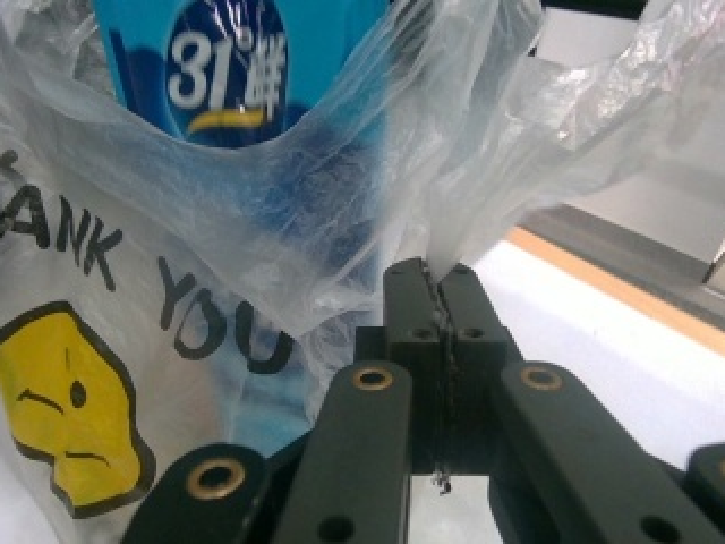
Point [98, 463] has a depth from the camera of 20.9 centimeters.
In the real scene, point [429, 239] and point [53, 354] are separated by 17.4 centimeters, point to point.
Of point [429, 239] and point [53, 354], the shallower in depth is point [429, 239].
